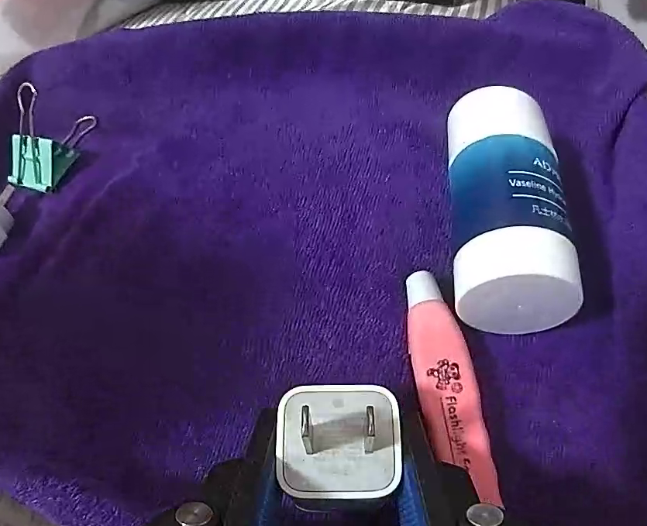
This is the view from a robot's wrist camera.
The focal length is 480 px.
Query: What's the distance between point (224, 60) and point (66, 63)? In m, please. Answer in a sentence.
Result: The estimated distance from point (66, 63) to point (224, 60) is 0.105 m.
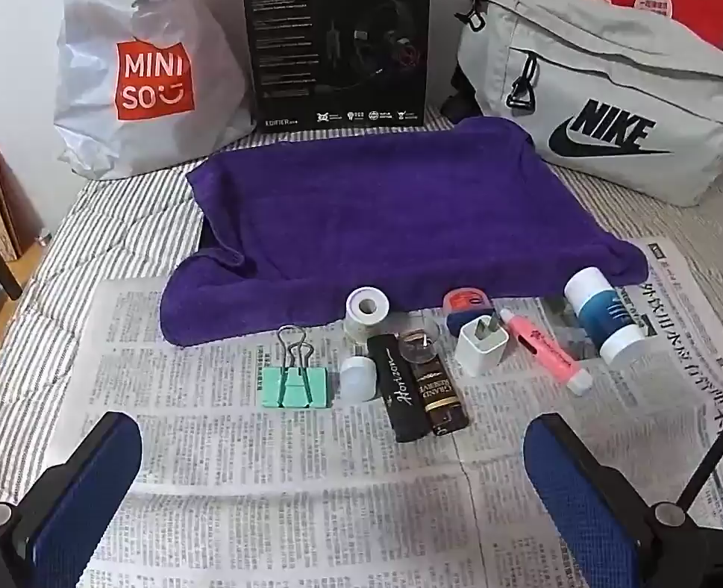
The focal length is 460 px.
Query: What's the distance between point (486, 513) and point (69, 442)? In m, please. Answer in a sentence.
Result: The estimated distance from point (69, 442) to point (486, 513) is 0.271 m.
